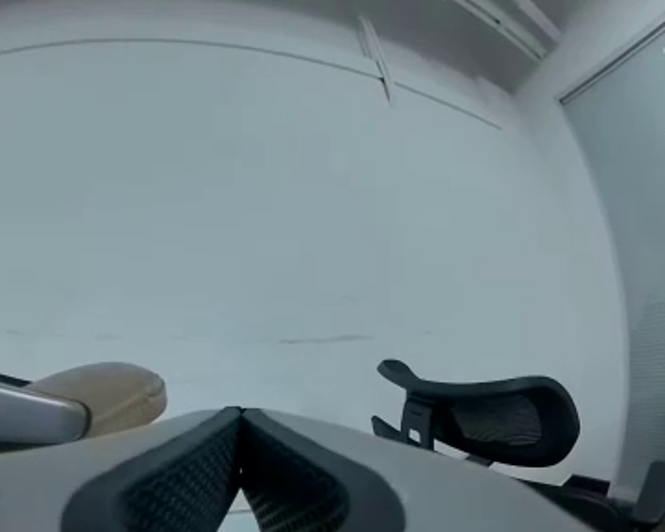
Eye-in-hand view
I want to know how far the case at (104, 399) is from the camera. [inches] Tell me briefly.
Along the camera's viewing axis, the case at (104, 399) is 5.3 inches out.

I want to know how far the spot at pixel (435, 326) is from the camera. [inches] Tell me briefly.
Along the camera's viewing axis, the spot at pixel (435, 326) is 36.1 inches out.

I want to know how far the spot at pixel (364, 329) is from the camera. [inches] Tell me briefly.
Along the camera's viewing axis, the spot at pixel (364, 329) is 31.5 inches out.

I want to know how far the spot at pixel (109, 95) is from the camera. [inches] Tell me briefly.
Along the camera's viewing axis, the spot at pixel (109, 95) is 24.1 inches out.

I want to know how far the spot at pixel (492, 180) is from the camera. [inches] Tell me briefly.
Along the camera's viewing axis, the spot at pixel (492, 180) is 50.6 inches out.

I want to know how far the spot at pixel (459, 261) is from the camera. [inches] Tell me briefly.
Along the camera's viewing axis, the spot at pixel (459, 261) is 40.8 inches out.

